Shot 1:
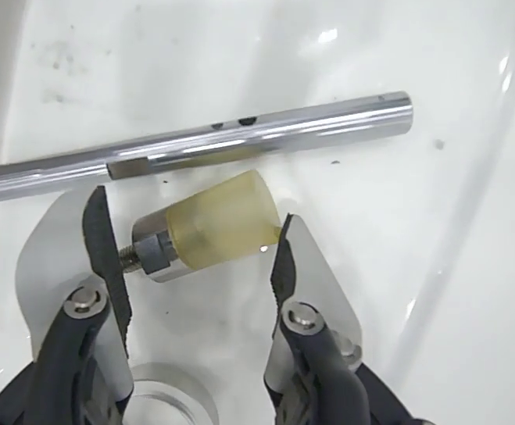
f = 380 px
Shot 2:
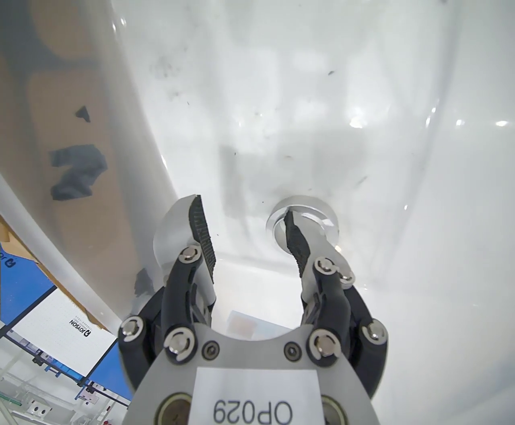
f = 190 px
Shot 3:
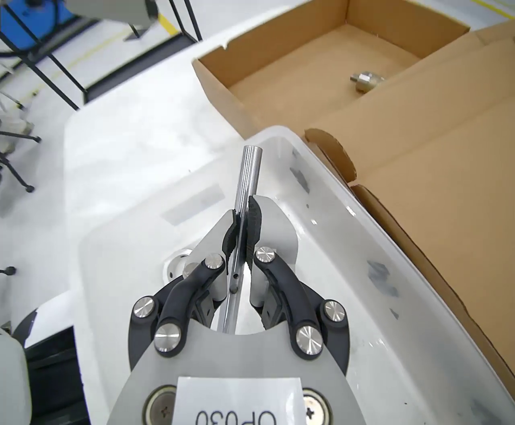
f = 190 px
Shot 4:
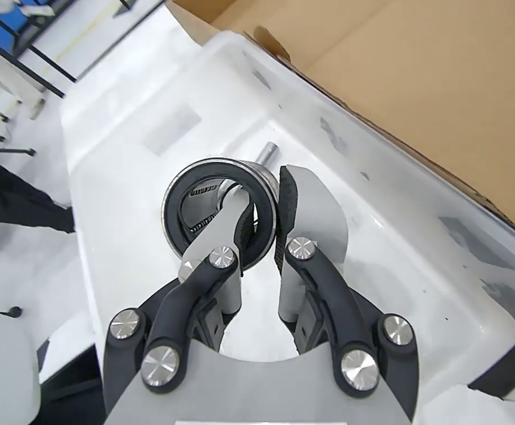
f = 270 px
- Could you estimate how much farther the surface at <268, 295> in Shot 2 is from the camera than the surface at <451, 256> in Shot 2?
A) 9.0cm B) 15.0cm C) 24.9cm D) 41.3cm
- A)
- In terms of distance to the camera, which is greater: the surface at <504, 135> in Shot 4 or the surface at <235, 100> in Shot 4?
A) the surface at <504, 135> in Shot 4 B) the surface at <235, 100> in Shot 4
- B)
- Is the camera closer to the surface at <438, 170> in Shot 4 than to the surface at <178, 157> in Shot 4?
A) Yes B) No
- A)
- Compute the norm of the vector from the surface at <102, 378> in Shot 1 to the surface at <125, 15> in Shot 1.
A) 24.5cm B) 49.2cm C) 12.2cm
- C)
